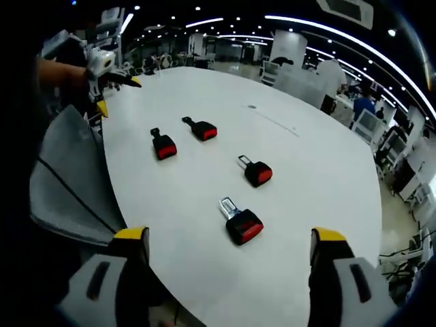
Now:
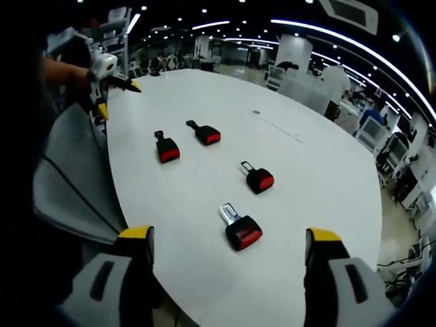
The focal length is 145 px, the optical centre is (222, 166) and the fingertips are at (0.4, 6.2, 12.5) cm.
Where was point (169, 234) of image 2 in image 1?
[168, 232]
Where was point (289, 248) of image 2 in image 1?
[292, 241]
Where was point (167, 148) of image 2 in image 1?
[163, 145]
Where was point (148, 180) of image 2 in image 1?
[146, 178]
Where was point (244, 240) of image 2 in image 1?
[245, 234]
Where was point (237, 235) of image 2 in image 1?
[237, 229]
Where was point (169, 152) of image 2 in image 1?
[166, 149]
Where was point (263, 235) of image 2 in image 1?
[264, 228]
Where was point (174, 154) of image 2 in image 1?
[171, 151]
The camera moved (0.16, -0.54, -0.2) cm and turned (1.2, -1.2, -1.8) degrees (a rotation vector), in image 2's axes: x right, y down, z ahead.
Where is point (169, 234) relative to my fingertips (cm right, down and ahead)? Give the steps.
In image 1: (168, 232)
Lens distortion: too large to triangulate
Depth ≈ 21.6 cm
Right of the camera ≈ -9.0 cm
Down from the camera ≈ 11.6 cm
Offset = (right, down, depth) - fingertips = (-9.0, 11.6, 21.6) - (0.4, 6.2, 12.5) = (-9.4, 5.4, 9.1) cm
Would closing now pinch that exact spot? no
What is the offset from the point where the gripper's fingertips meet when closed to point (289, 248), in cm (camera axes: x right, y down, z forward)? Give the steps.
In image 1: (292, 241)
Lens distortion: too large to triangulate
Depth ≈ 21.5 cm
Right of the camera ≈ 12.4 cm
Down from the camera ≈ 15.2 cm
Offset = (right, down, depth) - fingertips = (12.4, 15.2, 21.5) - (0.4, 6.2, 12.5) = (12.0, 9.0, 9.0) cm
Would closing now pinch that exact spot? no
